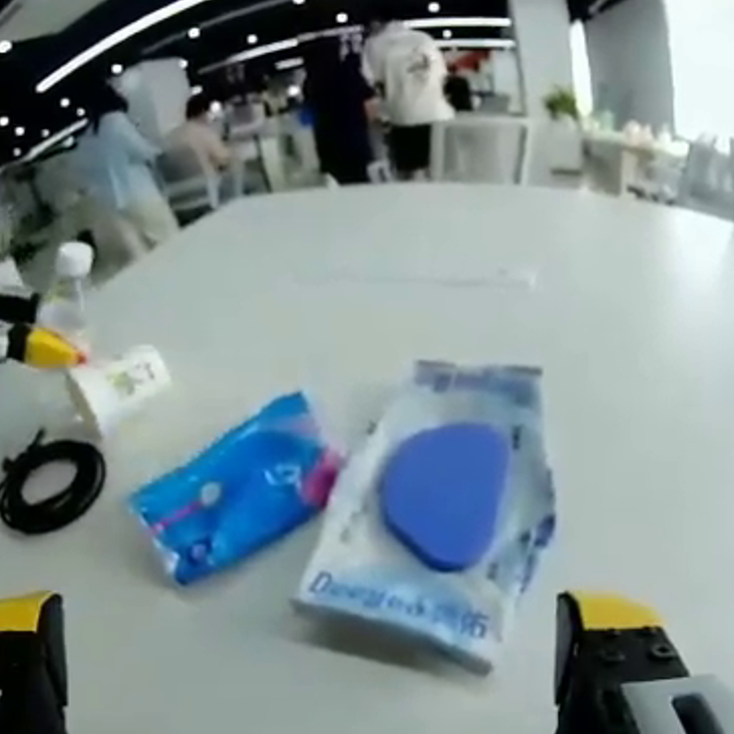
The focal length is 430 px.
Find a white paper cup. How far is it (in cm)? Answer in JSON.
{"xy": [110, 391], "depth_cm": 32.4}
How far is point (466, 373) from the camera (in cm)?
30.0
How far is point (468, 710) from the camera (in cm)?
15.0
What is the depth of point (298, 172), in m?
3.77
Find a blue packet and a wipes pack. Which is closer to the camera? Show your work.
Blue packet: pixel (267, 472), depth ≈ 25.9 cm
Wipes pack: pixel (439, 520), depth ≈ 22.0 cm
Depths: 22.0 < 25.9
Answer: wipes pack
